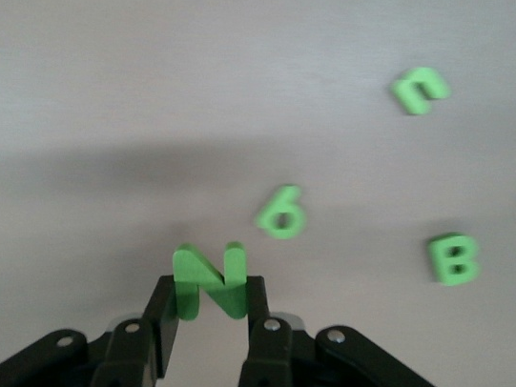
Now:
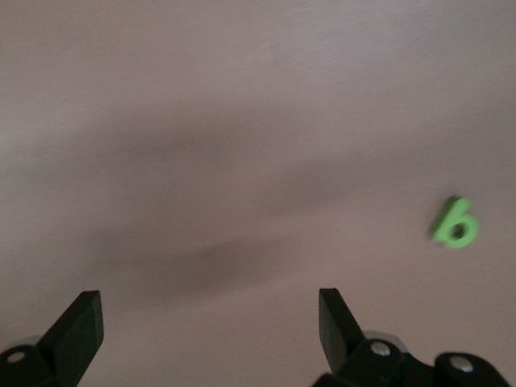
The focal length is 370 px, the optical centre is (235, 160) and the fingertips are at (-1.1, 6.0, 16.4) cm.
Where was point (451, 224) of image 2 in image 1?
[275, 211]
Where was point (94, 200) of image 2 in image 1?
out of view
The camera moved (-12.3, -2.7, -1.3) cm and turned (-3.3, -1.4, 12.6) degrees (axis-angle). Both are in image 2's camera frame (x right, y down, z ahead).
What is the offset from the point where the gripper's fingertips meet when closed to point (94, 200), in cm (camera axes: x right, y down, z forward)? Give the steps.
In image 1: out of view, so can't triangulate
Depth ≈ 25.4 cm
Right of the camera = (x - centre x) × depth / focal length = (94 - 235) × 25.4 / 370 = -9.7 cm
Down from the camera = (y - centre y) × depth / focal length = (200 - 160) × 25.4 / 370 = 2.7 cm
Offset = (right, down, depth) - fingertips = (-9.7, 2.7, 25.4) - (-1.1, 6.0, 16.4) = (-8.6, -3.3, 9.0) cm
Between the fingers? no
